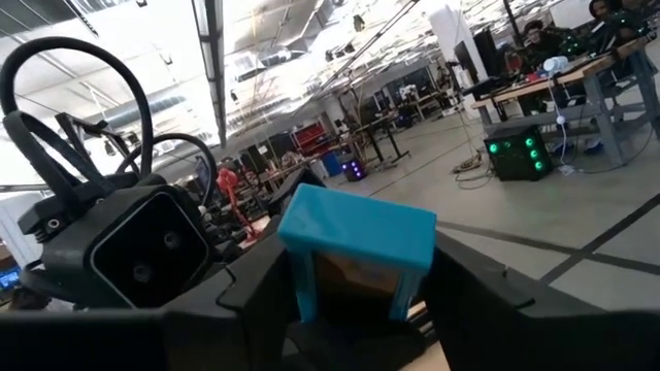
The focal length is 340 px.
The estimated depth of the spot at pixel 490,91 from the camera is 3.46 m.
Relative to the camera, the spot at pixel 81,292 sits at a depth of 0.14 m.
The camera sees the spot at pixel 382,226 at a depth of 0.08 m.
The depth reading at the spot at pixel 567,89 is 2.77 m.
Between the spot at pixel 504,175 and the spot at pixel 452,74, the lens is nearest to the spot at pixel 504,175.
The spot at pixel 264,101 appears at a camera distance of 5.36 m.
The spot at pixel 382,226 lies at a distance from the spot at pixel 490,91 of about 3.89 m.
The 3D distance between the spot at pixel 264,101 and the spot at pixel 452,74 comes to 2.83 m.
